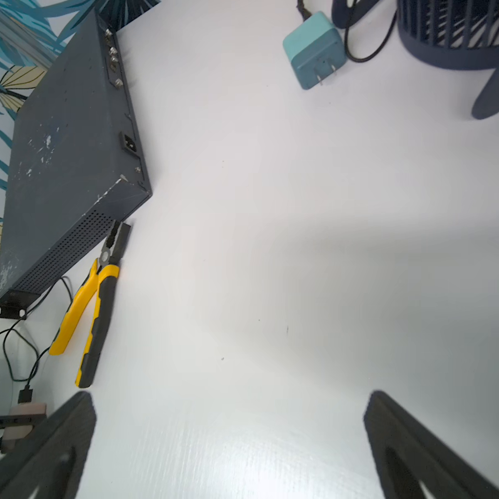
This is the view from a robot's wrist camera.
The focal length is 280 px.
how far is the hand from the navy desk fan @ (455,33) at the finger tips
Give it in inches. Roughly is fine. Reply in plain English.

The distance separating the navy desk fan @ (455,33) from the fingertips is 10 inches.

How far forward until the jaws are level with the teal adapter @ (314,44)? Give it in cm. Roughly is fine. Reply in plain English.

The forward offset of the teal adapter @ (314,44) from the gripper's fingertips along the gripper's axis is 22 centimetres.

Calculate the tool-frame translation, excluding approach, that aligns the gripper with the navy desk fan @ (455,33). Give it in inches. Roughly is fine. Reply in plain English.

Aligning the claw with the navy desk fan @ (455,33) in the gripper's frame takes 6 inches right and 5 inches up.

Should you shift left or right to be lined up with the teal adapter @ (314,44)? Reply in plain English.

The lateral correction needed for the teal adapter @ (314,44) is to the right.

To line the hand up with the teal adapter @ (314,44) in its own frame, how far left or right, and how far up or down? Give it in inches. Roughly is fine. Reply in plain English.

To center the teal adapter @ (314,44) on the tool axis, the gripper moves 3 inches right and 5 inches up.

